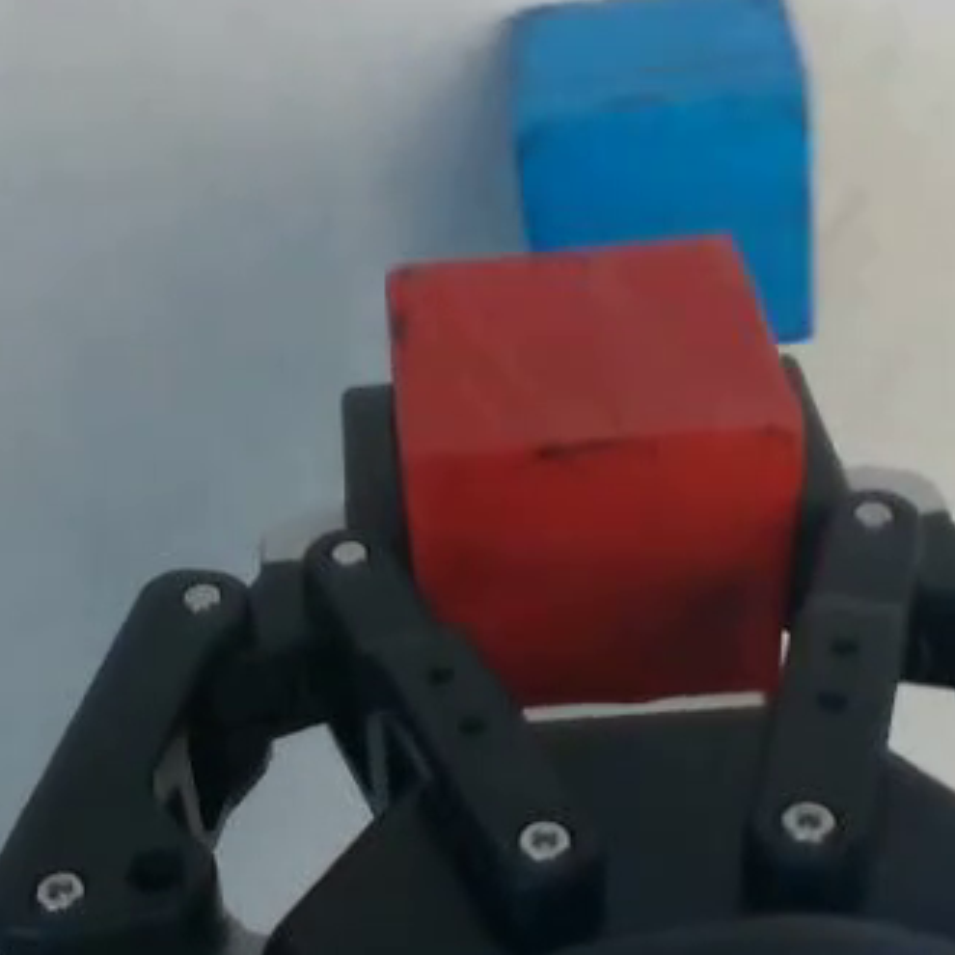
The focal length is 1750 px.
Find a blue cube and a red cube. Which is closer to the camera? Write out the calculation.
Blue cube: at (661, 125), depth ≈ 29.7 cm
Red cube: at (600, 464), depth ≈ 18.7 cm
Comparison: 18.7 < 29.7
Answer: red cube
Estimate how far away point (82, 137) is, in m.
0.358
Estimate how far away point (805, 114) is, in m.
0.294
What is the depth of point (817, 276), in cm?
36.7
